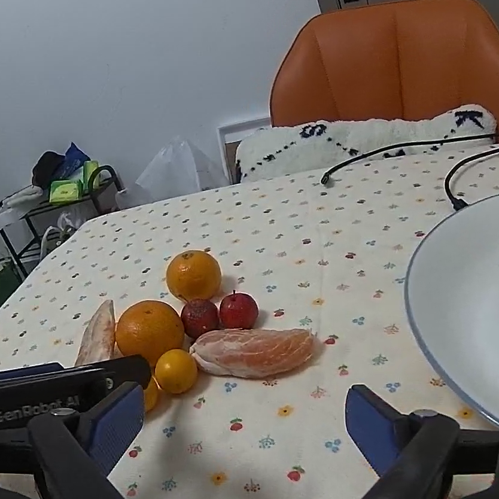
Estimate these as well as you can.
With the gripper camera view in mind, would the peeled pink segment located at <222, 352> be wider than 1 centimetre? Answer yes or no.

Yes.

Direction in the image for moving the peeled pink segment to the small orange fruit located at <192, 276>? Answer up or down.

up

